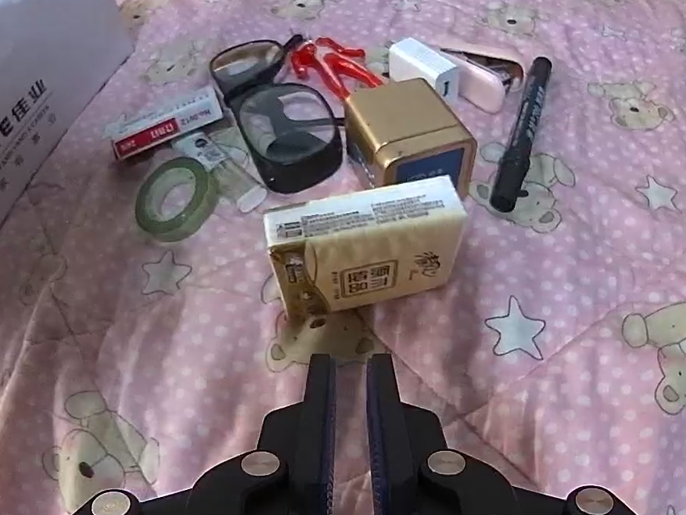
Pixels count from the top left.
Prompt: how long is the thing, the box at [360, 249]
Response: 2.9 inches

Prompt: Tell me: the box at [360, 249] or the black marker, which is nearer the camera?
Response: the box

